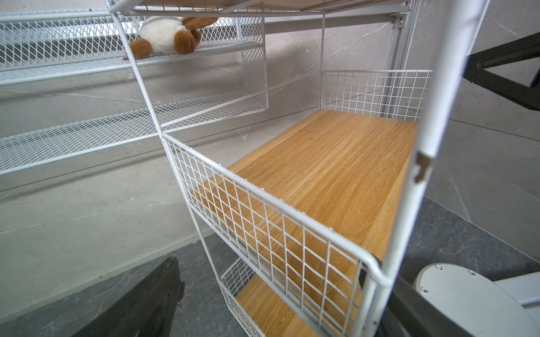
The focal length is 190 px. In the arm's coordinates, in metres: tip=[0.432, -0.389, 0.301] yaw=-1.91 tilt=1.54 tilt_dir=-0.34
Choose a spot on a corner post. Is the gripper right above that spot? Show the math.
Corner post: pixel (432, 116)
Spot straight below the gripper: (274, 309)
Error right in the image ≈ 0.043 m
Error up in the image ≈ -0.018 m, after correcting for the viewing angle (in raw pixels, the point is above the landing spot)
Image right, in the arm's axes = (cos(yaw), sin(yaw)) = (cos(-1.91), sin(-1.91)) = (-0.333, -0.943)
Image up, in the arm's axes = (-sin(yaw), cos(yaw)) = (0.943, -0.333)
Move = error right × image right + error up × image up = 0.043 × (-0.333, -0.943) + (-0.018) × (0.943, -0.333) = (-0.031, -0.035) m
Target = tip + move = (0.432, -0.389) + (-0.031, -0.035) = (0.401, -0.424) m
Length of the move = √((-0.031)² + (-0.035)²) = 0.047 m
Lined up (within 0.02 m)? 0.047 ≥ 0.02, so no
